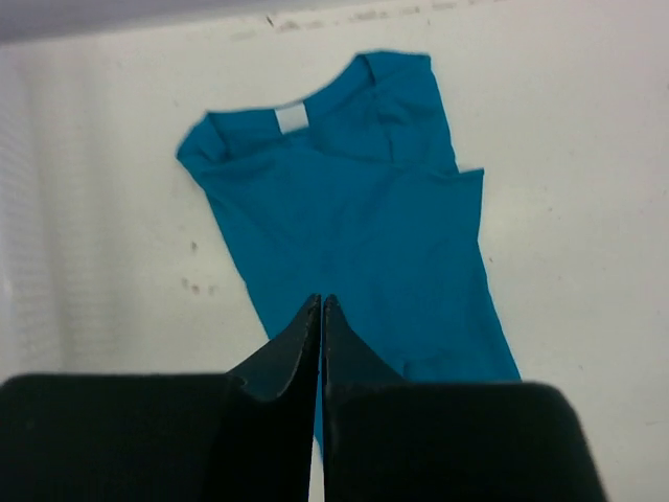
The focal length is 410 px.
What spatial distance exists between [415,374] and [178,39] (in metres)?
0.364

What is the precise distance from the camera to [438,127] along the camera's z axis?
0.360 m

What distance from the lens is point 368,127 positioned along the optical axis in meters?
0.357

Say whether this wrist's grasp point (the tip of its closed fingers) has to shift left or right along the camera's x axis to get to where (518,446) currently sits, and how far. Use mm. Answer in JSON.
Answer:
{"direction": "right", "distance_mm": 21}

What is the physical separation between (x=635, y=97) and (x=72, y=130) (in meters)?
0.513

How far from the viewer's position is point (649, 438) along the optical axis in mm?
371

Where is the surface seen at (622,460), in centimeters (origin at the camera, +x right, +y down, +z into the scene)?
(25.8, 18.9, 37.0)

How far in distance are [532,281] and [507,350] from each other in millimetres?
67

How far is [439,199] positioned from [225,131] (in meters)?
0.198

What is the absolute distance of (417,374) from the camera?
0.356 metres

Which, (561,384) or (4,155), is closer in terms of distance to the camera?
(4,155)

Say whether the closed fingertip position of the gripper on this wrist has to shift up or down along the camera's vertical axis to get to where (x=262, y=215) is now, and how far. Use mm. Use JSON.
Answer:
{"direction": "up", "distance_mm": 58}

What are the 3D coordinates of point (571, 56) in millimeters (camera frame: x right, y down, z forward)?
(213, -182, 373)

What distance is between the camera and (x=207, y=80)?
14.20 inches

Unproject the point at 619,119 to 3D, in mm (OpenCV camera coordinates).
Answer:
(258, -125, 374)

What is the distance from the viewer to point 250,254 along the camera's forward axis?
357mm

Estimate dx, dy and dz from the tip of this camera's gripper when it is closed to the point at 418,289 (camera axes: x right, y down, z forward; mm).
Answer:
(75, 6, 207)

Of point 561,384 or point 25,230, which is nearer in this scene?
point 25,230

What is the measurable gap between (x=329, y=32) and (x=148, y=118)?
17.9 centimetres

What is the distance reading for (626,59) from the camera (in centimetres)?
37.5

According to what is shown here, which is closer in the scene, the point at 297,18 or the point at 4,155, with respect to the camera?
the point at 4,155

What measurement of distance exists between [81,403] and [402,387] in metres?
0.025

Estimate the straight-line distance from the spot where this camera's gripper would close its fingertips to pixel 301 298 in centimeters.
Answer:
20.9

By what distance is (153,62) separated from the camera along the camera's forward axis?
1.179ft

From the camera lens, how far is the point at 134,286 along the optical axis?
0.357m
